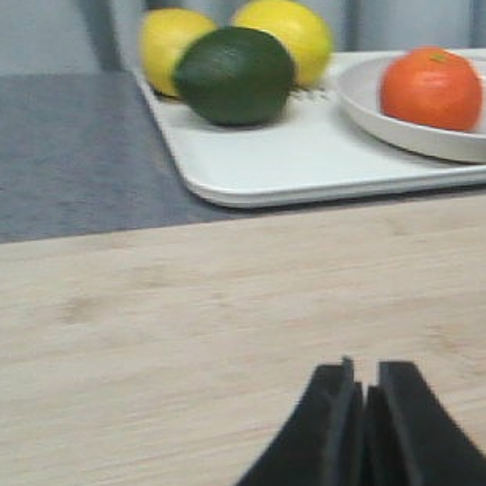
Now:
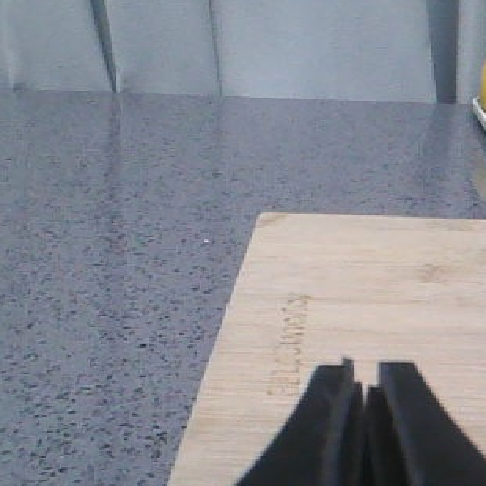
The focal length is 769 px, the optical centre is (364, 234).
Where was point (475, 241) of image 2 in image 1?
[130, 259]
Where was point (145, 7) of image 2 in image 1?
out of view
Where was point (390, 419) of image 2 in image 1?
on the gripper
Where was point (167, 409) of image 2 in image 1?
out of view
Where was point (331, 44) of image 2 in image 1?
out of view
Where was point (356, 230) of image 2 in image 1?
out of view
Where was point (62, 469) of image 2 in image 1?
out of view
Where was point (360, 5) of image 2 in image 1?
out of view
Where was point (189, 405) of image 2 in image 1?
out of view
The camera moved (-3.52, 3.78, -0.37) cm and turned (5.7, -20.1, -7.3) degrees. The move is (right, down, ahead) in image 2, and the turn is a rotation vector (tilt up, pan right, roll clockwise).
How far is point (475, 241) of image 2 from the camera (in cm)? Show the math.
Match in image 1: (130, 259)
Lens distortion: small
Without the rotation = (130, 259) rotated by (-5.7, 20.1, 7.3) degrees = (400, 322)
Disparity in y = 322 - 241 = 81 px
Pixels from centre = 322 - 234 = 88 px
Depth = (focal length · move down - pixels from centre · move ahead) / disparity = (769 · 3.78 - 88 · (-0.37)) / 81 = (2906.82 - (-32.56)) / 81 = 2939.38 / 81 = 36.3 cm
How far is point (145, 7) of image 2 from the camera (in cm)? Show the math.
Match in image 1: out of view, so can't triangulate
Depth by eye ≈ 64.8 cm
